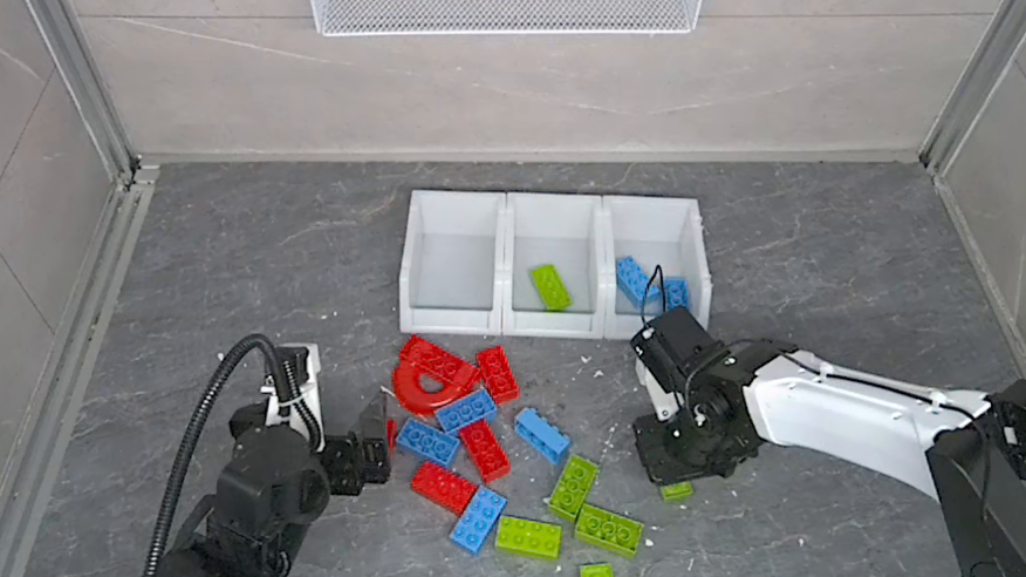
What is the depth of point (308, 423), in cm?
70.2
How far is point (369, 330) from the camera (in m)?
1.05
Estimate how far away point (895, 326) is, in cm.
106.1
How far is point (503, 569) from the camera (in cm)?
86.7
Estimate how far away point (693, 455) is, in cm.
80.6
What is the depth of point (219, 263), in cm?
111.7
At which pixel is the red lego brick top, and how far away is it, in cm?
(494, 364), 99.9 cm
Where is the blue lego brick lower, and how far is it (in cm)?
(473, 524), 88.1 cm
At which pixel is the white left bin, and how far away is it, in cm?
(451, 279), 108.8 cm
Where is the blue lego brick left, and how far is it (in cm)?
(428, 443), 93.3 cm
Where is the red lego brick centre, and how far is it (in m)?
(477, 436), 0.936 m
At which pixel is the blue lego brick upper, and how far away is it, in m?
(474, 407), 0.958 m
